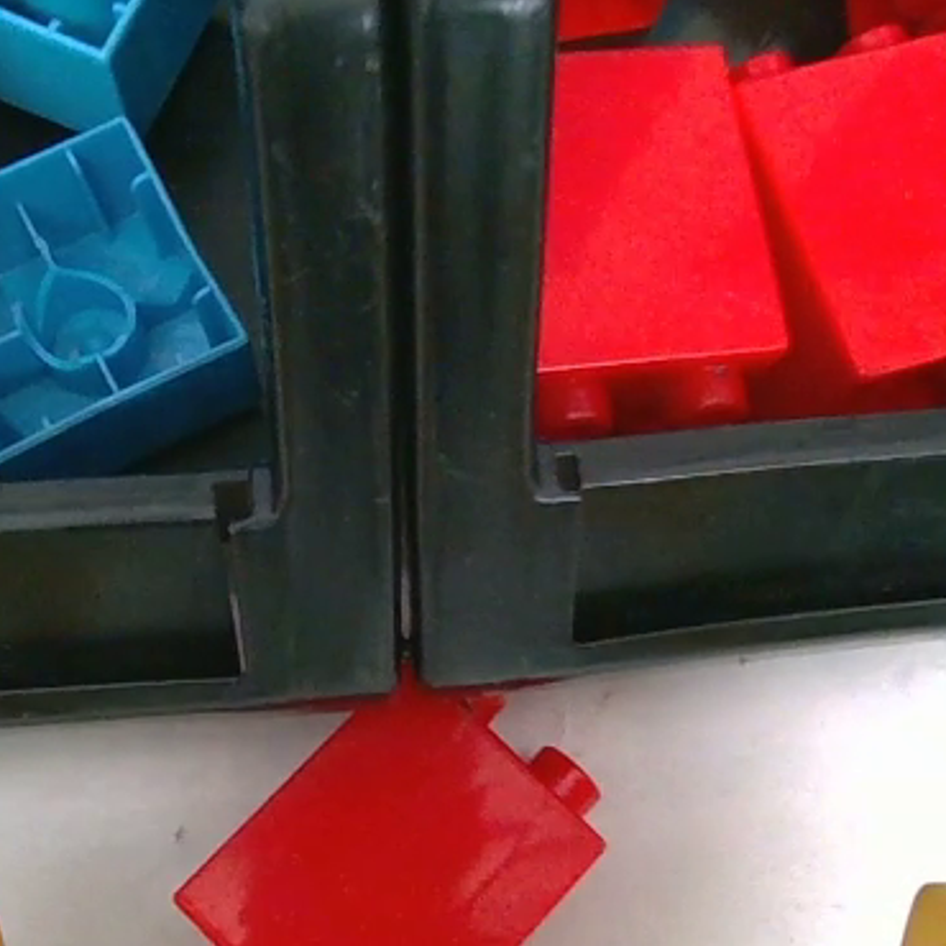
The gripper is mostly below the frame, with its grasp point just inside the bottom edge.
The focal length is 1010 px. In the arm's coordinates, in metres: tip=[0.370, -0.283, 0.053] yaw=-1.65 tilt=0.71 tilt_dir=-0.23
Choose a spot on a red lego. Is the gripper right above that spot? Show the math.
Red lego: pixel (392, 888)
Spot straight below the gripper: (429, 921)
Offset right in the image ≈ -0.004 m
Offset up in the image ≈ 0.004 m
Image right, in the arm's axes = (cos(yaw), sin(yaw)) = (cos(-1.65), sin(-1.65)) = (-0.079, -0.997)
Image up, in the arm's axes = (-sin(yaw), cos(yaw)) = (0.997, -0.079)
Move = offset right · image right + offset up · image up = -0.004 · (-0.079, -0.997) + 0.004 · (0.997, -0.079) = (0.004, 0.004) m
Target = tip + move = (0.370, -0.283) + (0.004, 0.004) = (0.374, -0.279) m
Distance to move = √(0.004² + 0.004²) = 0.006 m
Lined up (within 0.02 m)? 0.006 < 0.02, so yes
